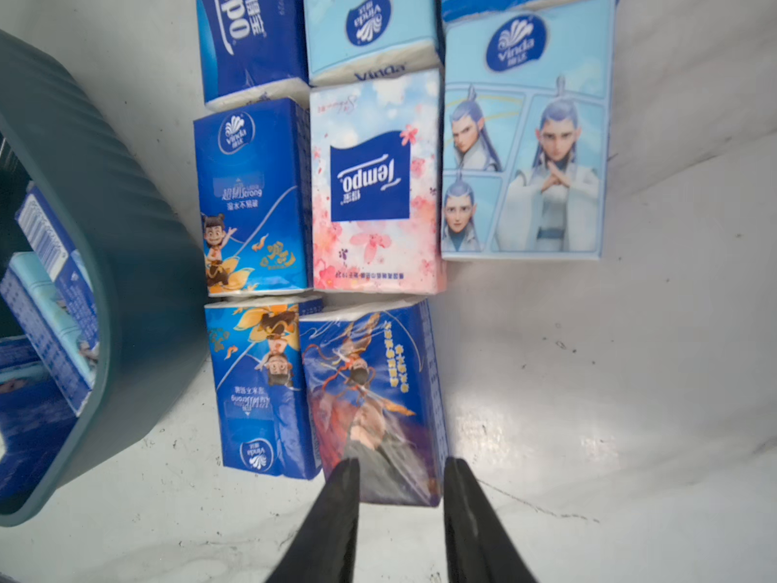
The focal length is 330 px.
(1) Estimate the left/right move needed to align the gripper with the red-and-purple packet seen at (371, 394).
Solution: 12 millimetres to the left.
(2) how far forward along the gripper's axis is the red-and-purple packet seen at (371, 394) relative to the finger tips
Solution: Approximately 34 millimetres.
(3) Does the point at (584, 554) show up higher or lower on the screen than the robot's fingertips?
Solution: Lower.
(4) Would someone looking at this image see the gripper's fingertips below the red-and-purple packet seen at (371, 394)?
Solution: Yes.
